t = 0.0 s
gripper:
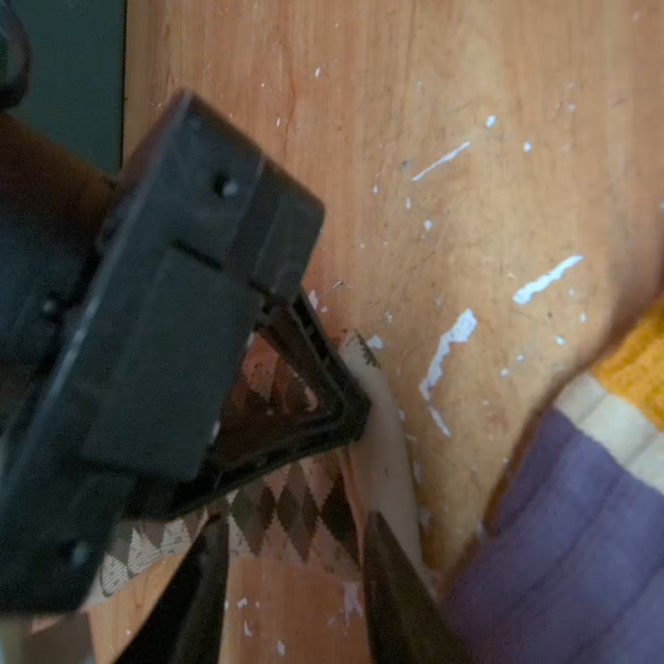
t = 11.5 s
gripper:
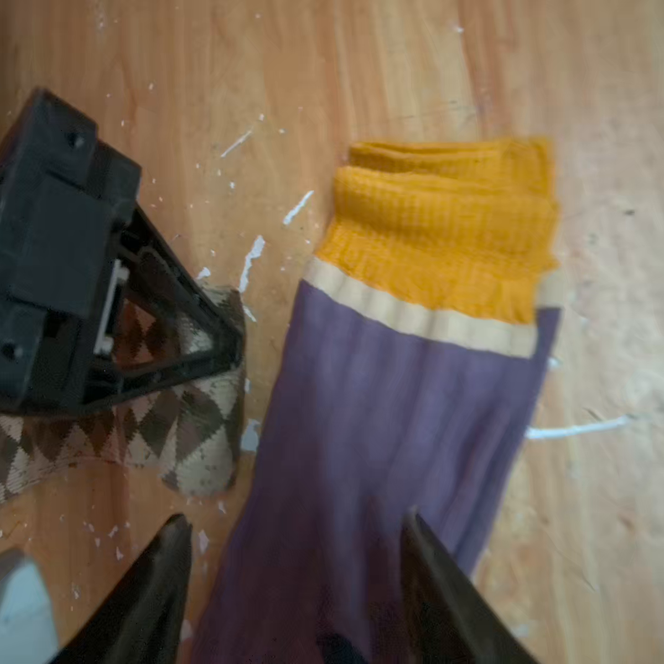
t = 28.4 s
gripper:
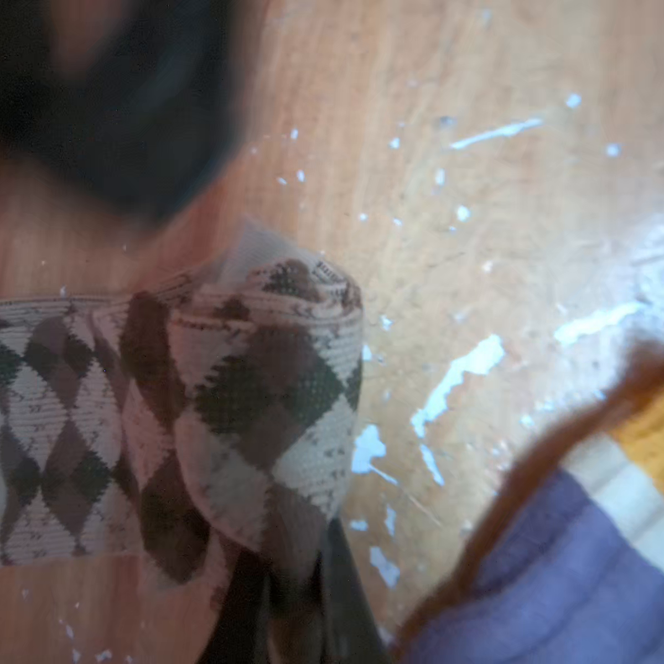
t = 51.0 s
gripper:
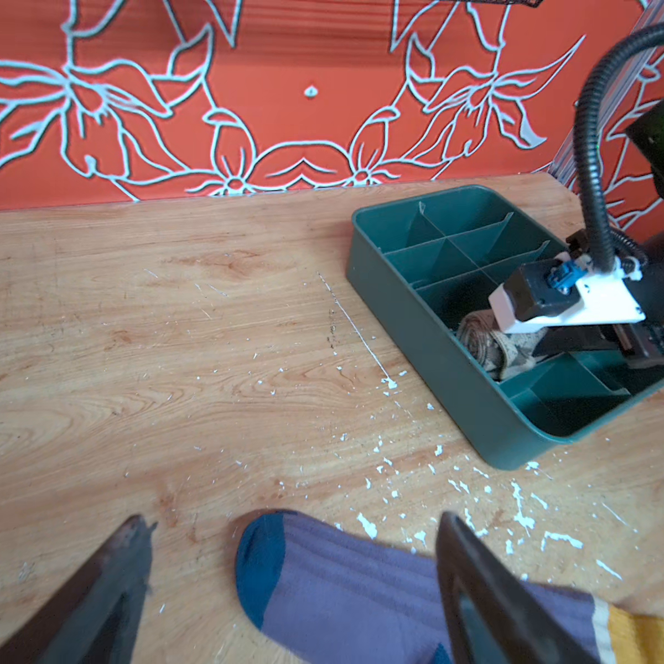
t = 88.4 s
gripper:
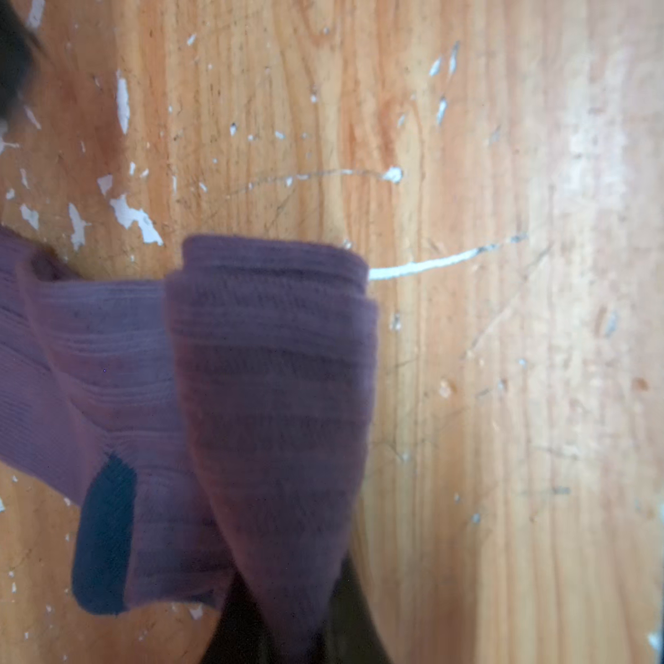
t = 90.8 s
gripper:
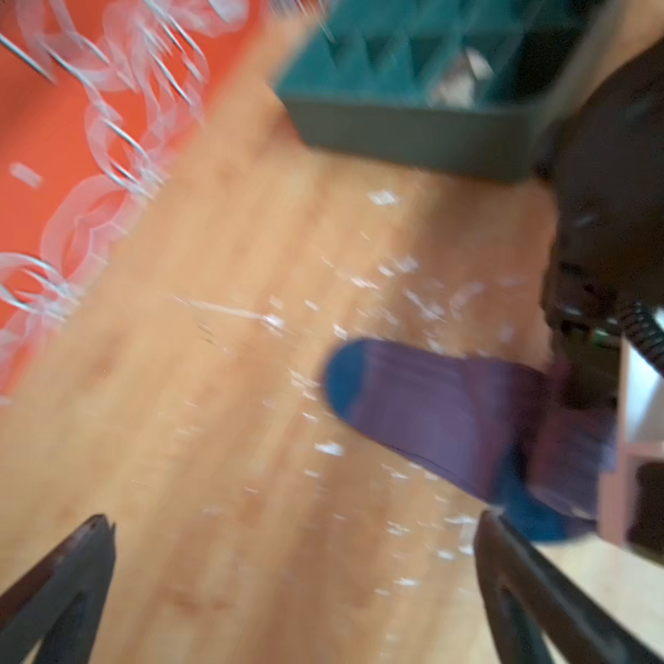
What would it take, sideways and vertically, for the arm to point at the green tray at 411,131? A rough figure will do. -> Right 124 mm, up 78 mm.
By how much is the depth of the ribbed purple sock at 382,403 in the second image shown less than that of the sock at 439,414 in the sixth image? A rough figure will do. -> 137 mm.
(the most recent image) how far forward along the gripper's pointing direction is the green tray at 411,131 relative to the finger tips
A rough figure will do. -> 337 mm.
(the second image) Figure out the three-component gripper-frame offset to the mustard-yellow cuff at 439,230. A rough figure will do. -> Right 56 mm, up 54 mm, forward 73 mm.
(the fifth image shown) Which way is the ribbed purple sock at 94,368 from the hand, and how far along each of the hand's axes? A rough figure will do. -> Left 54 mm, up 29 mm, forward 28 mm.
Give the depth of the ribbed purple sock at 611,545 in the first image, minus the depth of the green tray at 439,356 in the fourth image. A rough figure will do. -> -277 mm.
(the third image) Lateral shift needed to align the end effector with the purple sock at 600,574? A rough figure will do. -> Right 67 mm.
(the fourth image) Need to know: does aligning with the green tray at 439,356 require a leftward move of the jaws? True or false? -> False.
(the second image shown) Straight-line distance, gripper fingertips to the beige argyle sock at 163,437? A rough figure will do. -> 98 mm.
